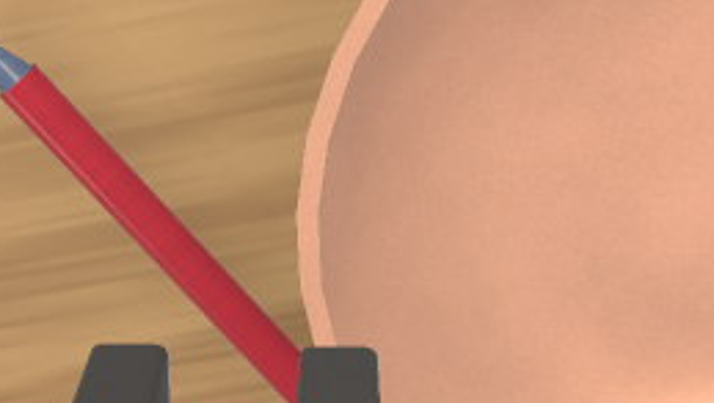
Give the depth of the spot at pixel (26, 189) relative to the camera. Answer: 8.4 inches
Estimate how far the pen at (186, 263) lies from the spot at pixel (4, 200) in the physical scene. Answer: 1.3 inches
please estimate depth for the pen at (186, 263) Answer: 8.3 inches
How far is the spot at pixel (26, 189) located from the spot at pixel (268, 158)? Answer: 1.6 inches
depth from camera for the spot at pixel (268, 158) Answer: 8.4 inches
